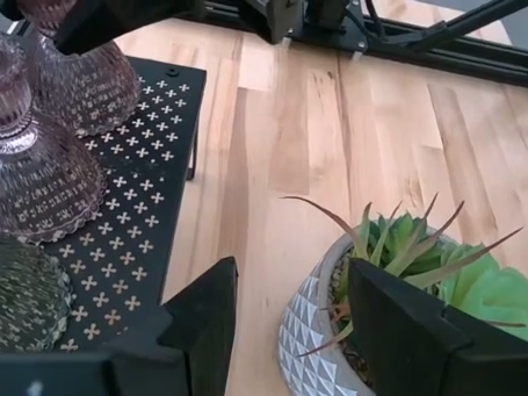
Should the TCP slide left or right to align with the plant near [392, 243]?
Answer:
right
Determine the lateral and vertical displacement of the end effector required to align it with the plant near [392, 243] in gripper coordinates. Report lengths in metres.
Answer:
right: 0.07 metres, down: 0.04 metres
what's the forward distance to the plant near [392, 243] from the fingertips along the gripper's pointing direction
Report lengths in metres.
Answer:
0.11 metres
